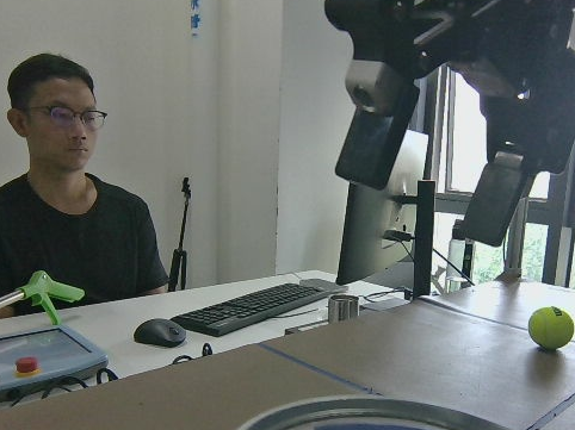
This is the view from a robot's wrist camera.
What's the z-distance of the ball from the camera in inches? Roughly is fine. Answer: around 33 inches
